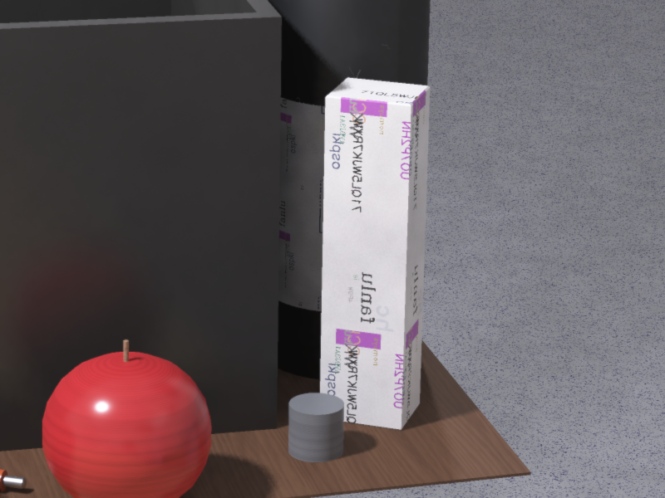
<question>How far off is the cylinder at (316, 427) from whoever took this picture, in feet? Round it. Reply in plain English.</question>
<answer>About 4 feet from the camera.</answer>
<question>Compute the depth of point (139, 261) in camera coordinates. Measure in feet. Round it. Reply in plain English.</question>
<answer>4 feet, roughly.</answer>
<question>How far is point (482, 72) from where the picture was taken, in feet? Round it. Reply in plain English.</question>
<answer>The camera is 17 feet from point (482, 72).</answer>
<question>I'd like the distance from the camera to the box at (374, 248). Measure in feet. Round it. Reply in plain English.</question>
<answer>Approximately 4 feet.</answer>
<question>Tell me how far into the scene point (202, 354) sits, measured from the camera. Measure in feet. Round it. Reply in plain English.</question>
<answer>Maybe 4 feet.</answer>
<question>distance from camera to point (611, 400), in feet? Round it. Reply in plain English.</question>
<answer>Depth: 11 feet.</answer>
